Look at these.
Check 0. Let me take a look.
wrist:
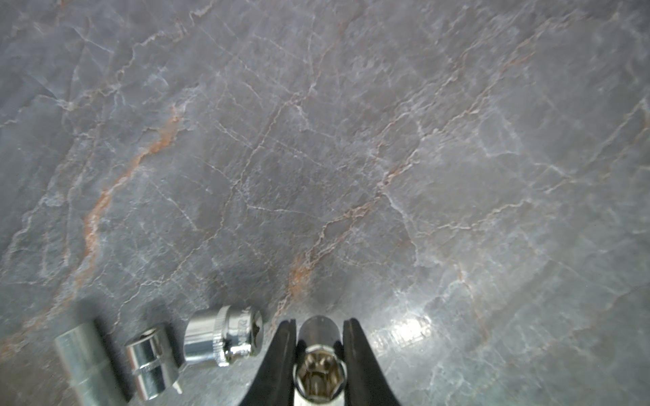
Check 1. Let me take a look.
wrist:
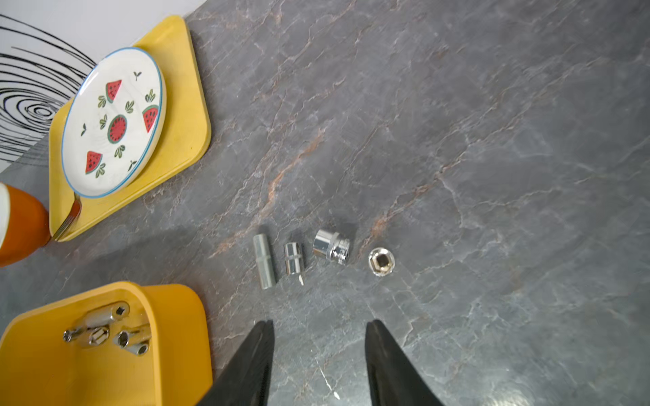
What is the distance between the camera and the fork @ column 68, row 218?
Roughly 339 mm.
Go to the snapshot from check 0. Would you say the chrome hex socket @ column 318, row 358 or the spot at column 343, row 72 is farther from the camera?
It would be the spot at column 343, row 72.
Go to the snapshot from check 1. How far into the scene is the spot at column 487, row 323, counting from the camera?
Roughly 162 mm.
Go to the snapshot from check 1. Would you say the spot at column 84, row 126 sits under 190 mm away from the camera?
no
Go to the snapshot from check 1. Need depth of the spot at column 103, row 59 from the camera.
I'd say 339 mm.
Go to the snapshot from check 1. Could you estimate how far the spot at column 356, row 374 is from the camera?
It's 185 mm away.
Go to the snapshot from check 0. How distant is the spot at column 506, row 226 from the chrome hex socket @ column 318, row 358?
Roughly 113 mm in a straight line.
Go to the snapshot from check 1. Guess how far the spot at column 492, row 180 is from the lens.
I'd say 174 mm.
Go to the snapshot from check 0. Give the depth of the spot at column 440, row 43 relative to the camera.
Its depth is about 119 mm.
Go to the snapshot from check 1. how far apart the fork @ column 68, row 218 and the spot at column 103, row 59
Somewhere around 228 mm.
